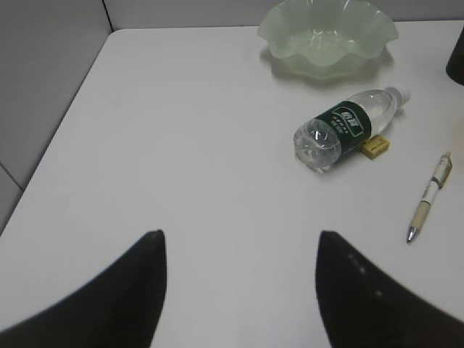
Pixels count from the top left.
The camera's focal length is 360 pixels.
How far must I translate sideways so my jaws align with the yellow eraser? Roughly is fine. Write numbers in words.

Right by eighteen centimetres

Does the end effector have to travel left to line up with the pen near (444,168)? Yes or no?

No

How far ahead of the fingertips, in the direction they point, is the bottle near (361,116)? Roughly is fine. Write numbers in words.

Thirty-two centimetres

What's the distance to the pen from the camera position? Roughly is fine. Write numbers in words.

Forty-two centimetres

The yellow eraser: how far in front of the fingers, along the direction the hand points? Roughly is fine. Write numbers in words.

Thirty-three centimetres

